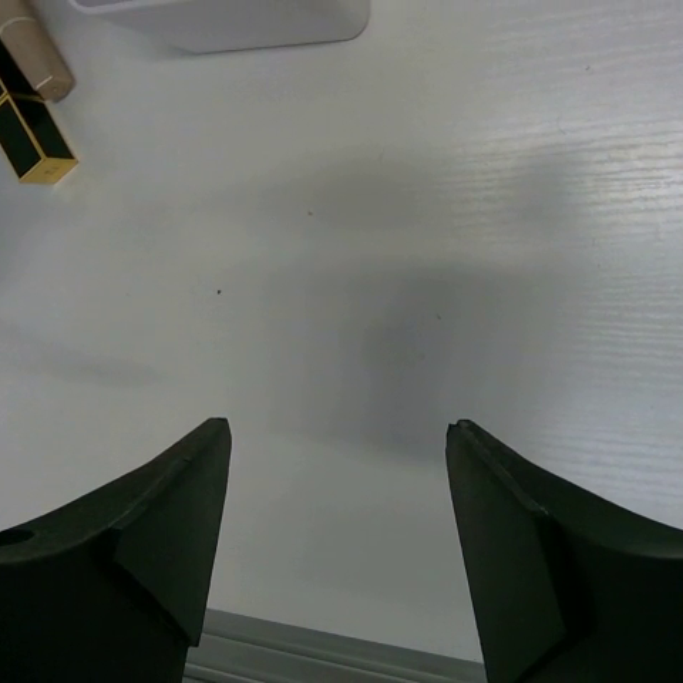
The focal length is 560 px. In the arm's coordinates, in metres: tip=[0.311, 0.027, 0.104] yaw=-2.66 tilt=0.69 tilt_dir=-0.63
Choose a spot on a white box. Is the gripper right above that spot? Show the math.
White box: at (192, 24)
Spot straight below the gripper: (429, 334)
Gap right in the picture ≈ -0.086 m
Gap up in the picture ≈ 0.127 m
Picture right, in the arm's axes = (cos(yaw), sin(yaw)) = (cos(-2.66), sin(-2.66)) = (-0.886, -0.463)
Picture up, in the arm's axes = (-sin(yaw), cos(yaw)) = (0.463, -0.886)
Move = gap right · picture right + gap up · picture up = -0.086 · (-0.886, -0.463) + 0.127 · (0.463, -0.886) = (0.135, -0.073) m
Goal = tip + move = (0.311, 0.027) + (0.135, -0.073) = (0.446, -0.046) m
Distance to move = √(0.135² + (-0.073)²) = 0.153 m
Lined up (within 0.02 m)? 0.153 ≥ 0.02, so no
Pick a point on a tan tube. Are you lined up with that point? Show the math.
Tan tube: at (29, 43)
Spot straight below the gripper: (429, 334)
Gap right in the picture ≈ -0.196 m
Gap up in the picture ≈ 0.137 m
Picture right, in the arm's axes = (cos(yaw), sin(yaw)) = (cos(-2.66), sin(-2.66)) = (-0.886, -0.463)
Picture up, in the arm's axes = (-sin(yaw), cos(yaw)) = (0.463, -0.886)
Move = gap right · picture right + gap up · picture up = -0.196 · (-0.886, -0.463) + 0.137 · (0.463, -0.886) = (0.237, -0.031) m
Goal = tip + move = (0.311, 0.027) + (0.237, -0.031) = (0.548, -0.004) m
Distance to move = √(0.237² + (-0.031)²) = 0.239 m
Lined up (within 0.02 m)? 0.239 ≥ 0.02, so no
